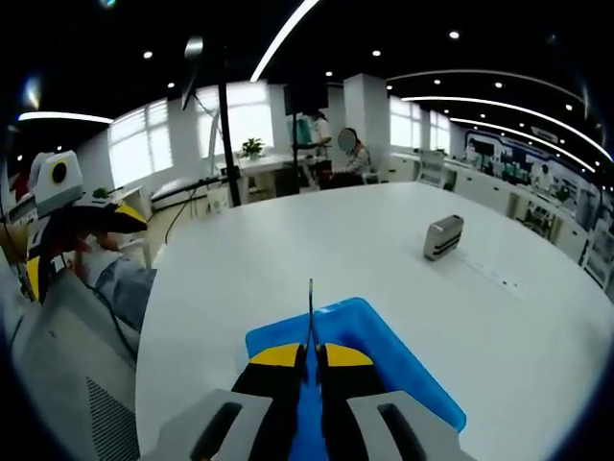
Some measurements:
- Estimate how far from the lens the spot at 365,108 is. In metres, please.
- approx. 3.05 m
- From this vantage point, how far off is the spot at 437,113? In metres, please.
- approx. 4.45 m
- Let me know the depth of the spot at 317,300. In metres, please.
- approx. 0.27 m
- The spot at 401,133: less than 10 m from camera? Return a boolean.
- true
